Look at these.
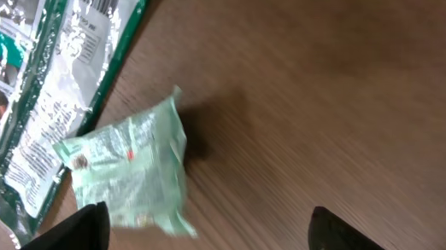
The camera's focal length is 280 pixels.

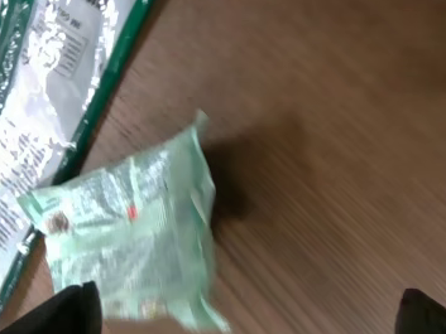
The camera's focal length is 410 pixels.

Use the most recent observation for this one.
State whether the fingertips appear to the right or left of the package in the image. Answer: right
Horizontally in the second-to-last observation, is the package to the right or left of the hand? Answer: left
